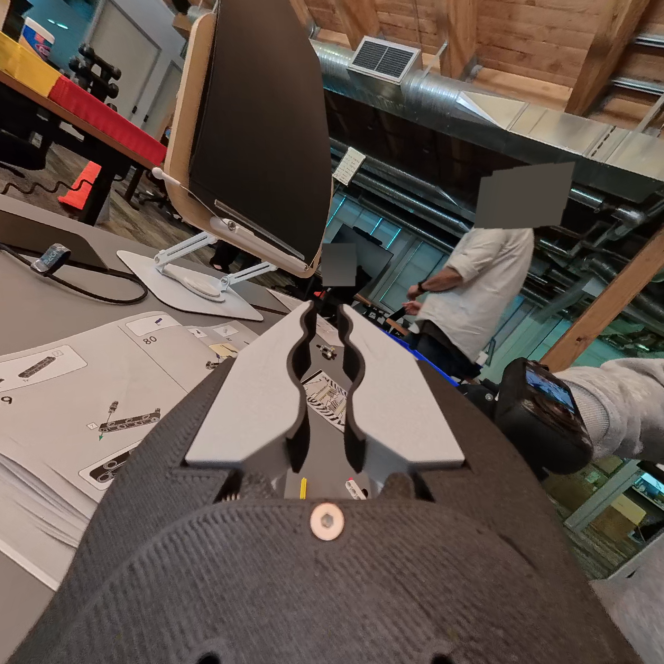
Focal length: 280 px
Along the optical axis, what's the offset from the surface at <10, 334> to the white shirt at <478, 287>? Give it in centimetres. by 126.9 cm
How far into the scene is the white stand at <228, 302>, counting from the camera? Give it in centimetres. 53.0 cm from the camera.
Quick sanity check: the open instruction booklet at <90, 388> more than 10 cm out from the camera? Yes
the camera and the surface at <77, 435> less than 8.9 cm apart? No
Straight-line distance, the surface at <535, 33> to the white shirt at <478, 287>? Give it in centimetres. My estimate is 272.4 cm.
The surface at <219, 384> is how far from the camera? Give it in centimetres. Roughly 8.4 cm from the viewpoint.
